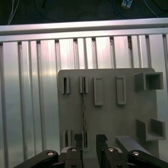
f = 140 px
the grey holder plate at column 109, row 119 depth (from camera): 11.3in.
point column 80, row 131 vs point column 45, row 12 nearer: Point column 80, row 131.
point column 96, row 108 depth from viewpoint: 11.3in.
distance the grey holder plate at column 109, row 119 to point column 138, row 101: 2.9in.
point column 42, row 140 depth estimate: 11.2in.
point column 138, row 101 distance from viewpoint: 11.5in.
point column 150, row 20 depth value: 12.2in.
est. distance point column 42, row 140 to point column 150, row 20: 13.8in.
